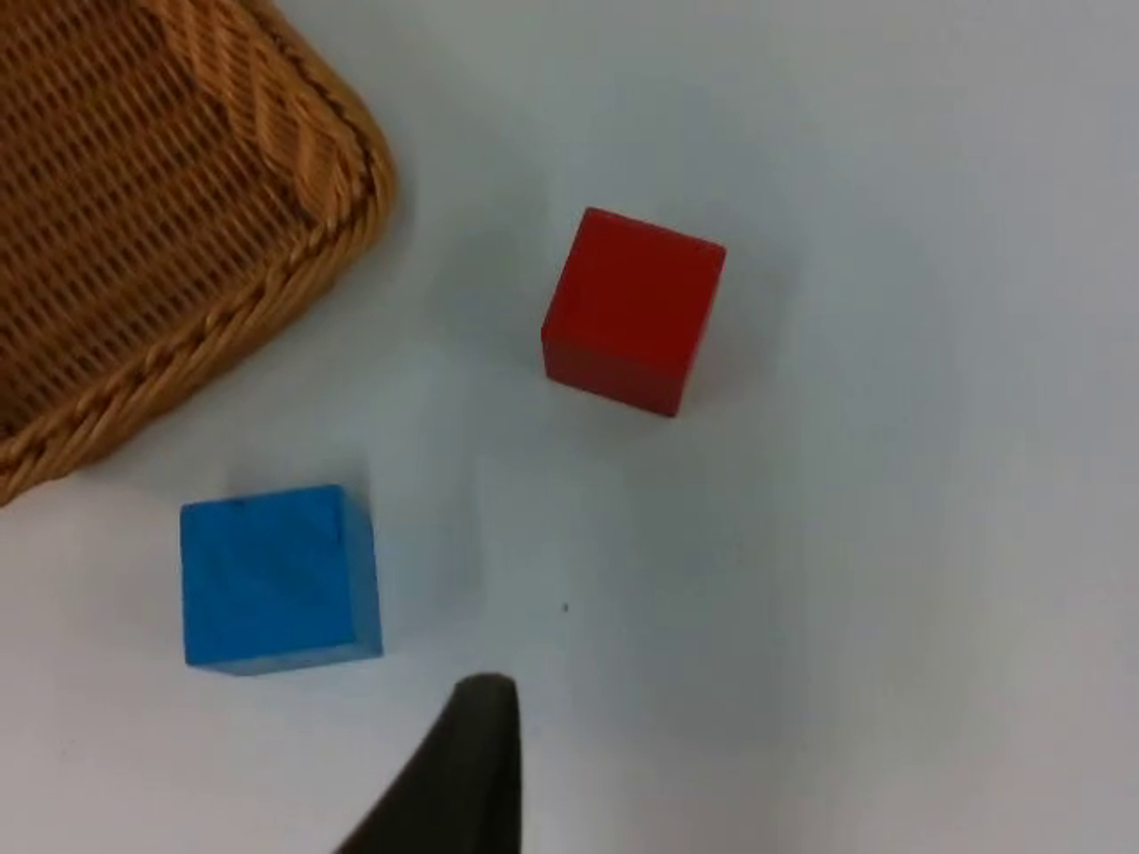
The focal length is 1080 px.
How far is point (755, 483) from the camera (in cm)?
38.7
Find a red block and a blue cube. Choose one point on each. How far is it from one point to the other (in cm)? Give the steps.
Red block: pixel (630, 306), depth: about 35.3 cm
Blue cube: pixel (278, 568), depth: about 32.8 cm
Gap in the image plane: about 13.6 cm
Depth gap = 35.3 - 32.8 = 2.5 cm
Straight-line distance = sqrt(gap in the image plane^2 + depth gap^2) = sqrt(13.6^2 + 2.5^2) = 13.8 cm
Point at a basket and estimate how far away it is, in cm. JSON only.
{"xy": [196, 177], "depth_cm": 40.7}
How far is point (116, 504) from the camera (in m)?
0.387
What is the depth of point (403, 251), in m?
0.414
